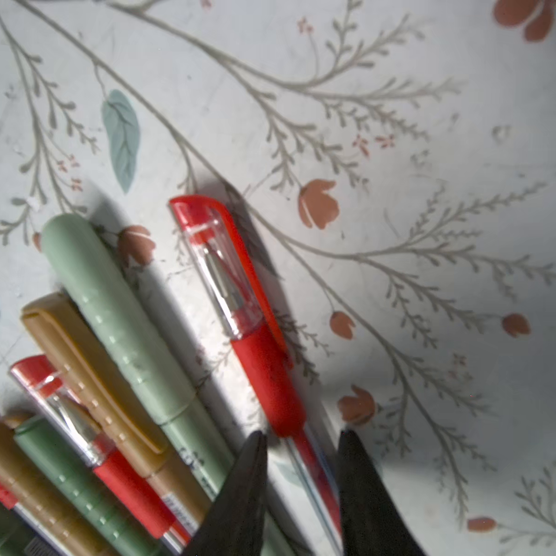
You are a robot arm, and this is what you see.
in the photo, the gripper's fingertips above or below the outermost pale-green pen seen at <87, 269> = below
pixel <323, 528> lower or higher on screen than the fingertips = lower
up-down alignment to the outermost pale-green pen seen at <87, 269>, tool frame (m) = up: 0.053
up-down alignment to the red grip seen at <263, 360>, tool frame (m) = up: 0.031
